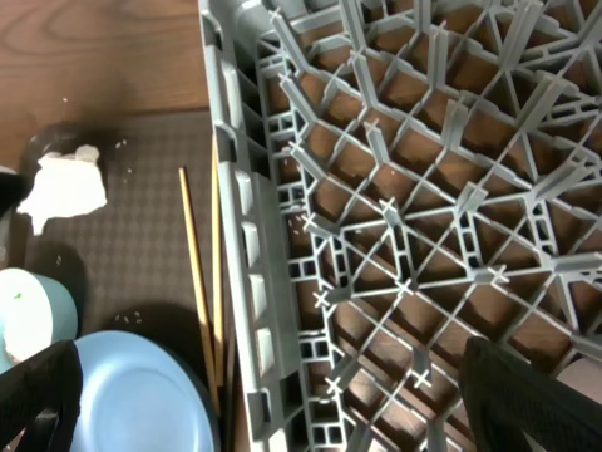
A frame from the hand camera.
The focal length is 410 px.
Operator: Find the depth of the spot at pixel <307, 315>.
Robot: Approximately 35.2 centimeters.
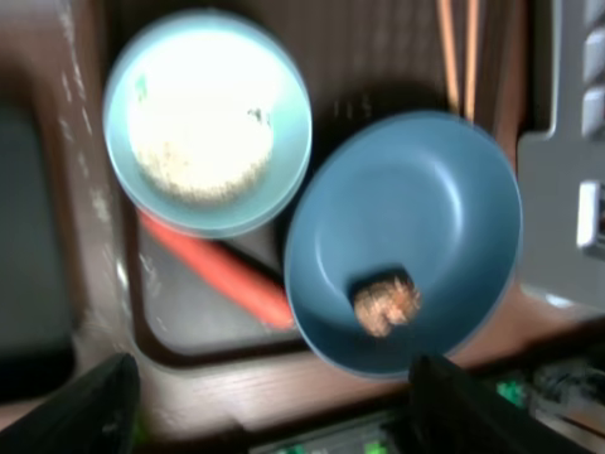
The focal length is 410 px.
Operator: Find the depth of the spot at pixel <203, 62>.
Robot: Approximately 23.6 centimeters.
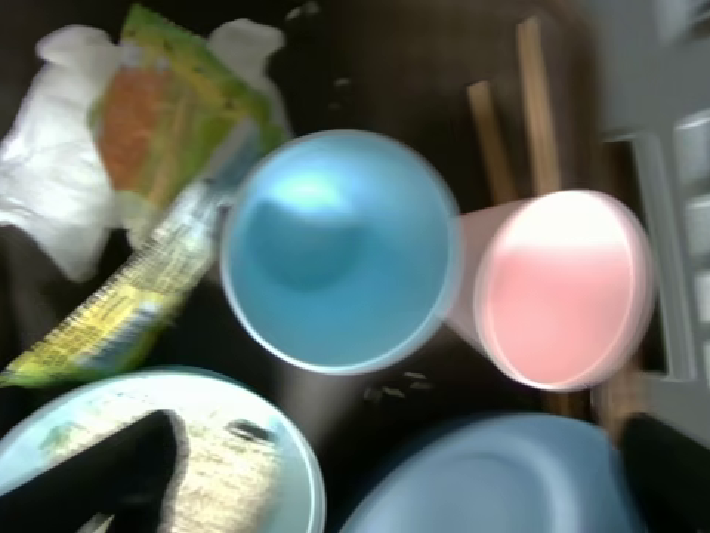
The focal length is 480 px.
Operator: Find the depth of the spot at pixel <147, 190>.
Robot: Approximately 16.9 centimeters.
